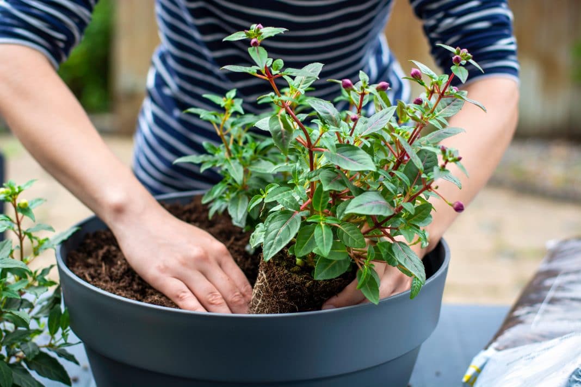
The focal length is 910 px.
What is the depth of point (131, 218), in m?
1.051
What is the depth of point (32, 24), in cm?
119.5
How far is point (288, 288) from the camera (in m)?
0.951
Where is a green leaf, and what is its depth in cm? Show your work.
Location: (351, 157)
Edge pixels: (325, 152), (375, 164)
Span in pixels = √((375 - 325)² + (164 - 152)²) = 51 px
Real span ≈ 4.8 cm
Distance = focal length · real span / span in pixels = 910 · 4.8 / 51 = 85.6 cm
